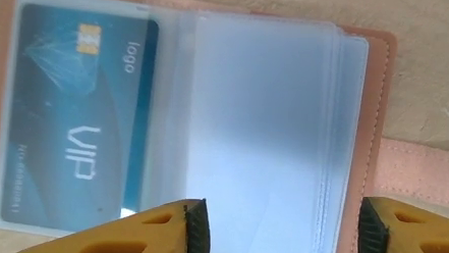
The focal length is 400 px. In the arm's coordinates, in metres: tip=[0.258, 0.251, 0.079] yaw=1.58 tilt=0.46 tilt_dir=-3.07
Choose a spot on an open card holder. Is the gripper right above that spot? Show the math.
Open card holder: at (265, 137)
Going straight down, the gripper lands at: (290, 158)
Gap right in the picture ≈ -0.010 m
Gap up in the picture ≈ 0.008 m
Picture right, in the arm's axes = (cos(yaw), sin(yaw)) = (cos(1.58), sin(1.58)) = (-0.009, 1.000)
Picture up, in the arm's axes = (-sin(yaw), cos(yaw)) = (-1.000, -0.009)
Move = gap right * picture right + gap up * picture up = -0.010 * (-0.009, 1.000) + 0.008 * (-1.000, -0.009) = (-0.008, -0.010) m
Target = tip + move = (0.258, 0.251) + (-0.008, -0.010) = (0.250, 0.241) m
Length of the move = sqrt((-0.008)^2 + (-0.010)^2) = 0.013 m
Lined up (within 0.02 m)? 0.013 < 0.02, so yes
